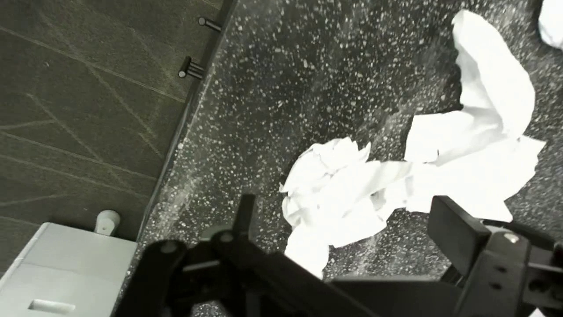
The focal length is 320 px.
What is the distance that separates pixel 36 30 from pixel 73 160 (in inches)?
16.01

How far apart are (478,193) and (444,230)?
15.1 centimetres

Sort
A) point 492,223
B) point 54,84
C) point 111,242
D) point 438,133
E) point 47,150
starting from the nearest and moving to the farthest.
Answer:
point 438,133 → point 492,223 → point 54,84 → point 47,150 → point 111,242

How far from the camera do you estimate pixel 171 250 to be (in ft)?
0.34

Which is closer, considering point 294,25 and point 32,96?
point 294,25

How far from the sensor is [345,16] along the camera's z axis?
0.22 meters

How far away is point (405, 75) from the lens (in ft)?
0.81

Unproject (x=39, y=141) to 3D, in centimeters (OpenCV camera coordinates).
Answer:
(-78.1, -5.9, 103.6)

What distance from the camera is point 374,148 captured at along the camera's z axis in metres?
0.27

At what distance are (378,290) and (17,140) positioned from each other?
1.27 m

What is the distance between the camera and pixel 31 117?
3.284 ft

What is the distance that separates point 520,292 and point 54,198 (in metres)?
1.35

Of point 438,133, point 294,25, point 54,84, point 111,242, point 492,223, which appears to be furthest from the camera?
point 111,242

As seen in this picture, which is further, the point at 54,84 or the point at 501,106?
the point at 54,84

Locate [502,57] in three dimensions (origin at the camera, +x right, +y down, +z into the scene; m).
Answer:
(0.149, -0.070, 0.218)

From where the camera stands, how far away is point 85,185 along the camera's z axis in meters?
1.13

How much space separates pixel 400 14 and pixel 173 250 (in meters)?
0.21

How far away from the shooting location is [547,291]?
0.365 feet

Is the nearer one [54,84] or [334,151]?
[334,151]

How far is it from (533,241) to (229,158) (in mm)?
324

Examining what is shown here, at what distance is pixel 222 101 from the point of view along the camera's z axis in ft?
0.75

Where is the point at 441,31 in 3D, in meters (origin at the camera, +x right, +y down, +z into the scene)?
(0.117, -0.095, 0.238)

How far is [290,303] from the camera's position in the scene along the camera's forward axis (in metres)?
0.08
